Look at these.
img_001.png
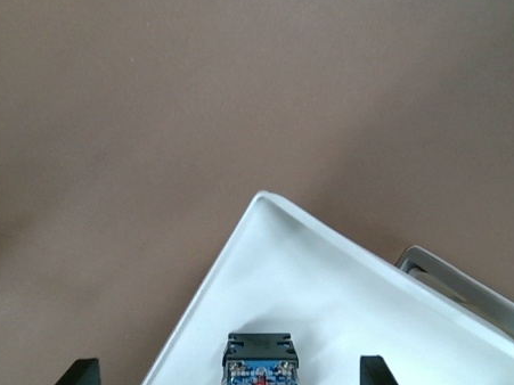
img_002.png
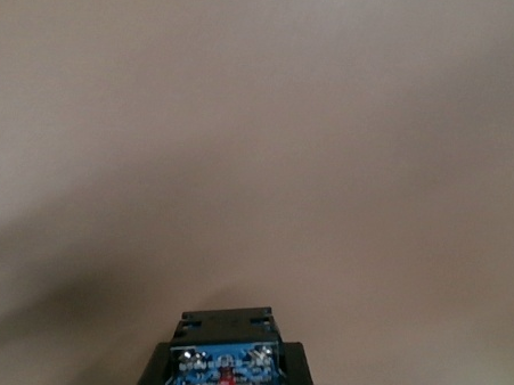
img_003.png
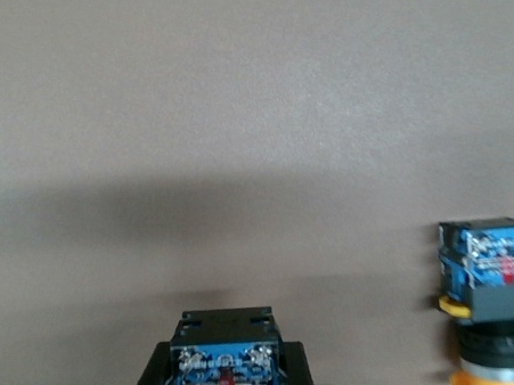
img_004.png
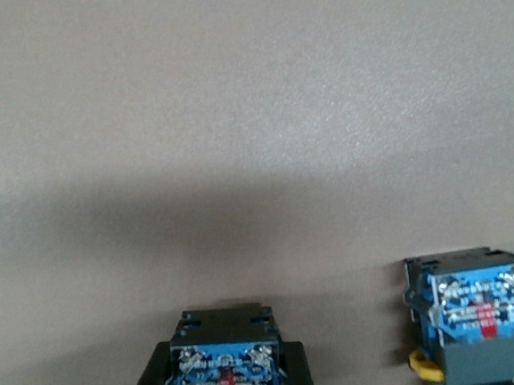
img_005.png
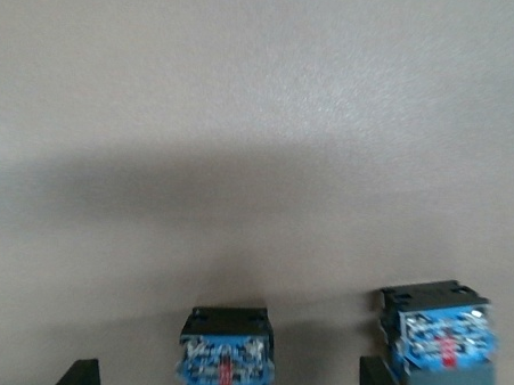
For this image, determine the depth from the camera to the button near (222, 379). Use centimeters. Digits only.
15.9
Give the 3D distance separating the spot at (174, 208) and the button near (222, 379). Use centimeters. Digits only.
6.8
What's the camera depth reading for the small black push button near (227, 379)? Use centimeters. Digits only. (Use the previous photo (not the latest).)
13.3
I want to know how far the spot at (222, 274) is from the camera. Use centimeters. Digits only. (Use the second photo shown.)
47.6
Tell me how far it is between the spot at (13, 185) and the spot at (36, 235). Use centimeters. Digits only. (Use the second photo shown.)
5.6
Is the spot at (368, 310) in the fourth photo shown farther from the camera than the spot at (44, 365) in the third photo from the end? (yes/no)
No
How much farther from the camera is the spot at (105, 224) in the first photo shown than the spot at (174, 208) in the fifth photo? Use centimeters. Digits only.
18.9
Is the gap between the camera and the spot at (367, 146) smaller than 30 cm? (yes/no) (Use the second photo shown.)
No
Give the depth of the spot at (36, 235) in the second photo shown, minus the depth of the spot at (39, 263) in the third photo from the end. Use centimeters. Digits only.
25.1
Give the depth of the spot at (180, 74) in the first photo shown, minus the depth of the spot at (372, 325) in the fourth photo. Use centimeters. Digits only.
18.5
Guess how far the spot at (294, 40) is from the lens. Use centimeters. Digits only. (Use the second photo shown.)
41.7
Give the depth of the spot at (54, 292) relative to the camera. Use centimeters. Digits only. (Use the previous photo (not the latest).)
16.7
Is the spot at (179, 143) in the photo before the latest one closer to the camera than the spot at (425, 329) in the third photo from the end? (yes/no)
Yes
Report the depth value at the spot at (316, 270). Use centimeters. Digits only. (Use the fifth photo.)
18.2
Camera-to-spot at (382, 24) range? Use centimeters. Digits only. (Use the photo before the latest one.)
16.0
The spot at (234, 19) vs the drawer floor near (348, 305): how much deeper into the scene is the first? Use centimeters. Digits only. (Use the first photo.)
12.1
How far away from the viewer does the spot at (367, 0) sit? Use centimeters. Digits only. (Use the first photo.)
34.6
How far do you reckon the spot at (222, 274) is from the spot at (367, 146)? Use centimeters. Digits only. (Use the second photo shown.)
20.3
